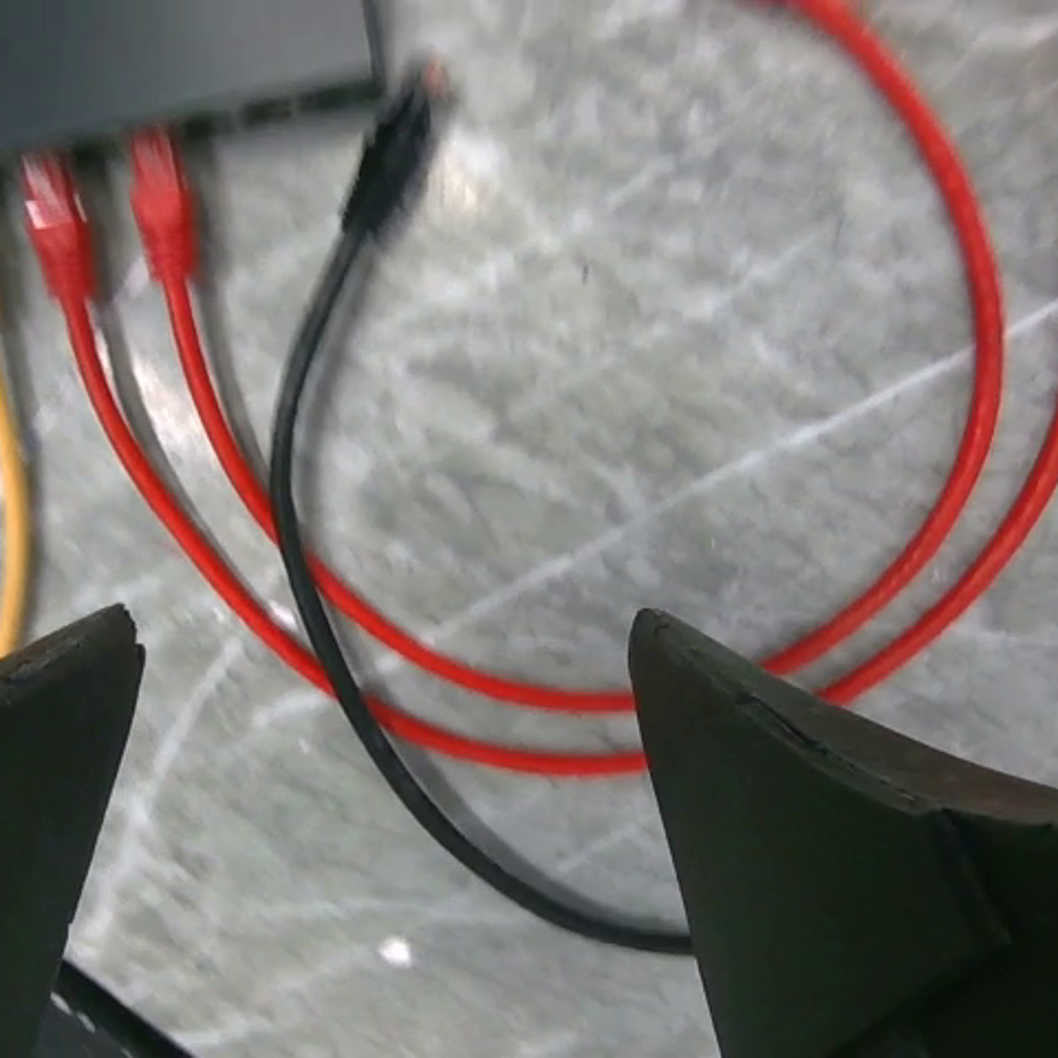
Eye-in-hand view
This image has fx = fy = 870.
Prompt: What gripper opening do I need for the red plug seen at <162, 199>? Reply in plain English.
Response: The red plug seen at <162, 199> measures 1.4 centimeters across.

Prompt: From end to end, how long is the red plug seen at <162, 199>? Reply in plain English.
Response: Measured end to end, the red plug seen at <162, 199> is approximately 3.5 centimeters.

